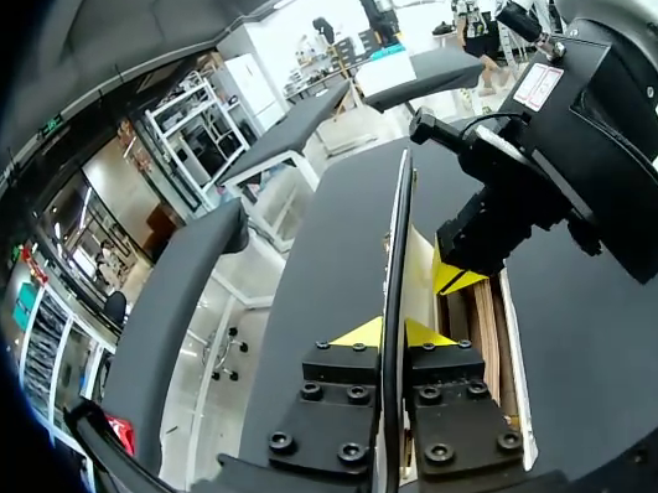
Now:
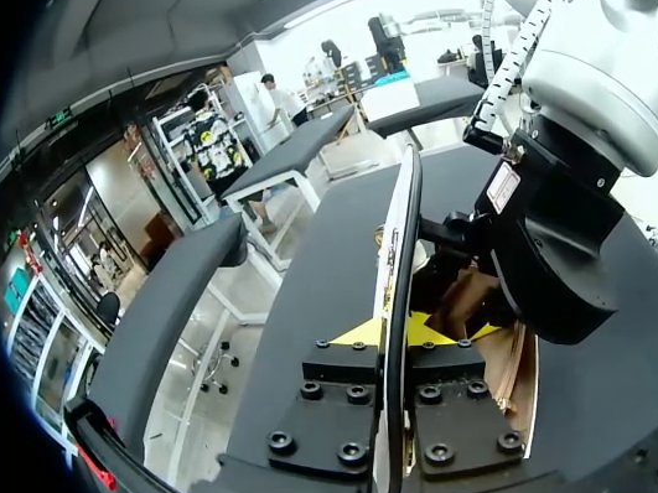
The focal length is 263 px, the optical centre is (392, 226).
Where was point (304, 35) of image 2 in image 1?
[294, 14]
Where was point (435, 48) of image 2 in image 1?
[429, 21]
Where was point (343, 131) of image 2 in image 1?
[340, 107]
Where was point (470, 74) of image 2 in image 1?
[465, 48]
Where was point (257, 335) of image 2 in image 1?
[264, 319]
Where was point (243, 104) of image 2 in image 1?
[236, 88]
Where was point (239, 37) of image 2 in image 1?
[228, 22]
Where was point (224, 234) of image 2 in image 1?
[225, 221]
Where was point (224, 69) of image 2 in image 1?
[215, 55]
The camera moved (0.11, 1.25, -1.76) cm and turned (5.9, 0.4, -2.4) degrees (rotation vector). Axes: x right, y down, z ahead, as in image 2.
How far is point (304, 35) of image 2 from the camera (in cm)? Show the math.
Same point in image 1: (294, 14)
Lens distortion: too large to triangulate
Depth by eye ~ 410.1 cm
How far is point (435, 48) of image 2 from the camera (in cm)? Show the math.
Same point in image 1: (429, 21)
Lens distortion: too large to triangulate
Depth by eye ~ 405.9 cm
